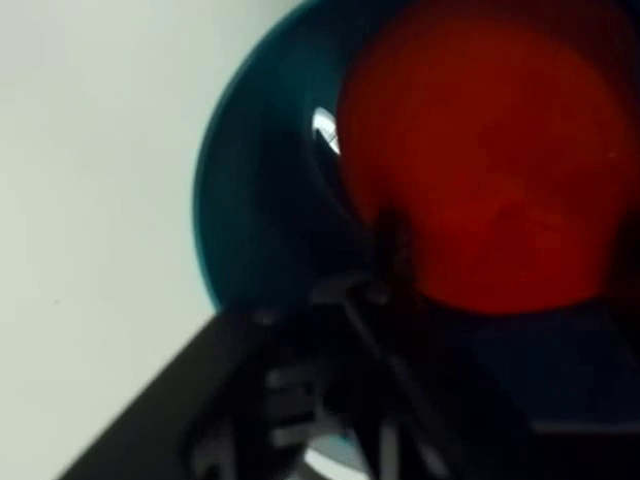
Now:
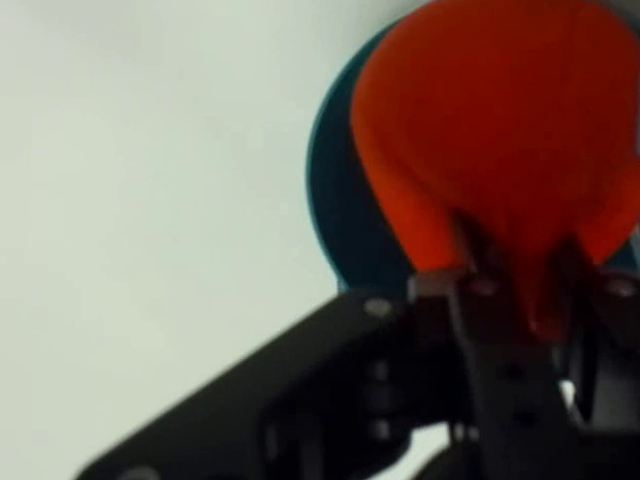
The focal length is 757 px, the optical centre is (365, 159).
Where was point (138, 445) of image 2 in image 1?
on the gripper
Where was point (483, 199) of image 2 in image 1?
moved
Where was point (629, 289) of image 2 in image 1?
on the gripper
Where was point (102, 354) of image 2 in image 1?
out of view
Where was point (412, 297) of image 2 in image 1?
on the gripper
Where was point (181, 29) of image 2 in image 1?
[34, 27]
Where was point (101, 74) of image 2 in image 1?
out of view
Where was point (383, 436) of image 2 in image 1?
on the gripper
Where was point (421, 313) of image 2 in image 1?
on the gripper
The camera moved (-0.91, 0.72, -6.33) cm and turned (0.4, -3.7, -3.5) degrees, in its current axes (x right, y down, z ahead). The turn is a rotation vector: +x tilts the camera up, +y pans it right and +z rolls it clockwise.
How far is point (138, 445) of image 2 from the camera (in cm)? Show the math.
Match in image 1: it moves with the camera, so can't triangulate
Estimated depth ~ 9.1 cm
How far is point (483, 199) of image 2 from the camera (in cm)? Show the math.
Match in image 1: it moved, so can't triangulate
Estimated depth ~ 14.9 cm
